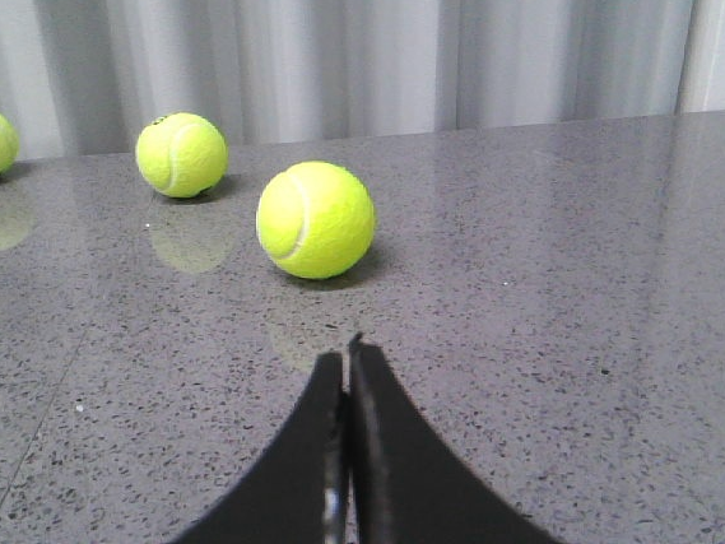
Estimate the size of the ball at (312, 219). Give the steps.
Actual size ~ 6.5 cm
Opposite edges: (256, 219), (375, 219)
Apparent size = 375 - 256 = 119 px
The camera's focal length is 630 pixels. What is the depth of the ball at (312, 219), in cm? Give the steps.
Depth = focal length * actual size / apparent size = 630 * 6.5 / 119 = 34.4 cm
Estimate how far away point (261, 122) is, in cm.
65.7
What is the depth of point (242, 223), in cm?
43.6
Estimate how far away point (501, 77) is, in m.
0.661
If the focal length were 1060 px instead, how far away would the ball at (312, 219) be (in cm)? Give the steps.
Depth = focal length * actual size / apparent size = 1060 * 6.5 / 119 = 57.9 cm
